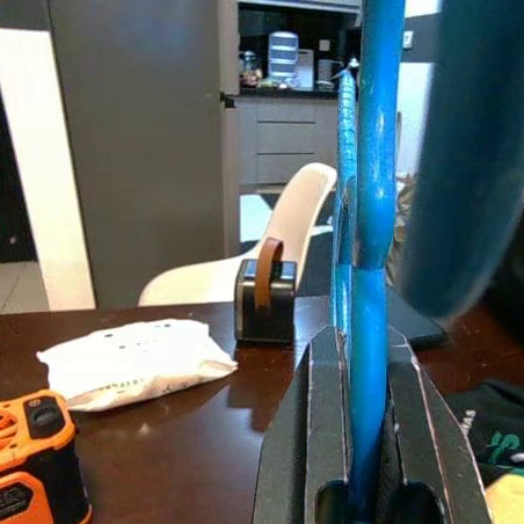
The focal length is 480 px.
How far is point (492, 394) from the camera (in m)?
0.442
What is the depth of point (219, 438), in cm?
39.8
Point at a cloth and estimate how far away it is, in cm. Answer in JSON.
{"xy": [137, 362], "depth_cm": 43.5}
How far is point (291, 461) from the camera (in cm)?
7.0
